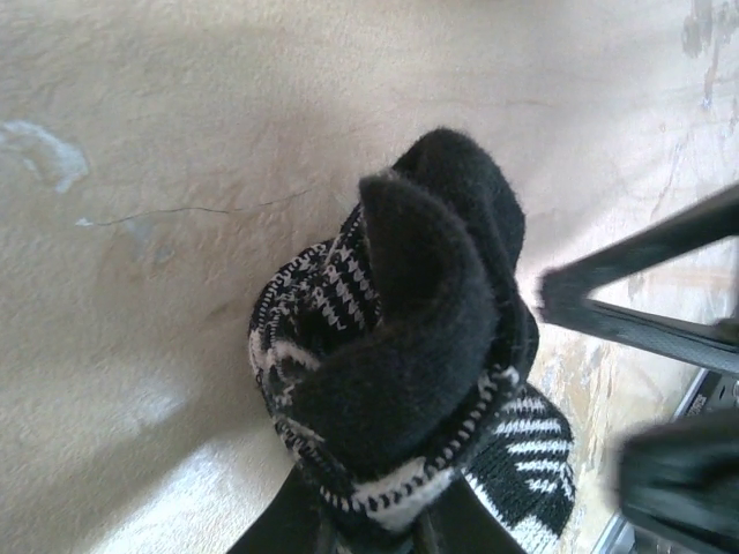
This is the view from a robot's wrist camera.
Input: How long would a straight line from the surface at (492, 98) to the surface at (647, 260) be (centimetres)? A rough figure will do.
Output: My estimate is 7 centimetres.
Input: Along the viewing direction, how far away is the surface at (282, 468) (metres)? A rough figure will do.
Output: Maybe 0.11 metres.
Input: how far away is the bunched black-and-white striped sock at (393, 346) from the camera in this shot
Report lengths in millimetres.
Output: The bunched black-and-white striped sock at (393, 346) sits about 61 millimetres away.
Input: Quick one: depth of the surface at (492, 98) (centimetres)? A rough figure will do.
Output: I'd say 16 centimetres.
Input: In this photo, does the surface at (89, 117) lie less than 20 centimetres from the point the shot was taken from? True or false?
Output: True.
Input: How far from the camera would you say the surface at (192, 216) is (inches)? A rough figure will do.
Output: Roughly 4 inches from the viewpoint.
